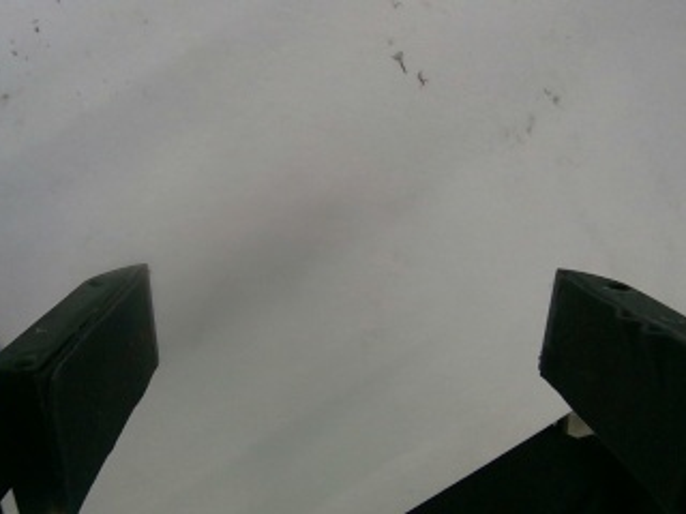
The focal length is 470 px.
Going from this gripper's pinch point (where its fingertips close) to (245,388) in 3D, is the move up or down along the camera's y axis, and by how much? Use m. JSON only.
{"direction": "down", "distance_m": 0.044}

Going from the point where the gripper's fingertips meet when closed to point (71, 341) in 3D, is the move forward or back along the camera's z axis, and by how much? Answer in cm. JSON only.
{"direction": "back", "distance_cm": 4.9}

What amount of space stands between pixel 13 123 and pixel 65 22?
0.04 metres

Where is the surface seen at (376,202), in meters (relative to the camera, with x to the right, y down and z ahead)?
(0.012, -0.021, 0.178)

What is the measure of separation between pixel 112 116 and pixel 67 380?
121 mm

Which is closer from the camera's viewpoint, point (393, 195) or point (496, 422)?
point (393, 195)

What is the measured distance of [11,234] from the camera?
15.5cm

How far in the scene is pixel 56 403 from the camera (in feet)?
0.19

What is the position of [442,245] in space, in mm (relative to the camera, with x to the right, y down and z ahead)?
(38, -5, 185)

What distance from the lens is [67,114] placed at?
152 mm

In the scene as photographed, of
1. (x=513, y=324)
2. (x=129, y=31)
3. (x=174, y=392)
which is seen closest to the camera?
(x=129, y=31)

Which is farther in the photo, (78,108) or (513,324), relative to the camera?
(513,324)

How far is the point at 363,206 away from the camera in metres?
0.18

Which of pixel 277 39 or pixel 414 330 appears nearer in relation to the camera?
pixel 277 39

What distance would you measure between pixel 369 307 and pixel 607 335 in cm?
11.0

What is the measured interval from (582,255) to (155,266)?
6.63 inches

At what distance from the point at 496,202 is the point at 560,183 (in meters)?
0.03

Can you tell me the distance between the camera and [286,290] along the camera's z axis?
0.18 meters

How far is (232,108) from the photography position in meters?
0.16

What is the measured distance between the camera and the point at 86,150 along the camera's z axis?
6.10 inches

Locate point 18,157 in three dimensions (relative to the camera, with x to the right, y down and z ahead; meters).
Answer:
(-0.113, -0.035, 0.151)

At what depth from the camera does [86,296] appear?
0.259 ft

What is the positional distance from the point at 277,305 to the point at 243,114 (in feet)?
0.23

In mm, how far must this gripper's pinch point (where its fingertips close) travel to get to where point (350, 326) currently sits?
73

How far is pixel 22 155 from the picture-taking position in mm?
151

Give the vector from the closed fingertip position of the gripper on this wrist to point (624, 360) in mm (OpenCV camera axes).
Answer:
(44, 8, -39)

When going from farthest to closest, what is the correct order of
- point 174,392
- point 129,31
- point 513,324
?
point 513,324 > point 174,392 > point 129,31
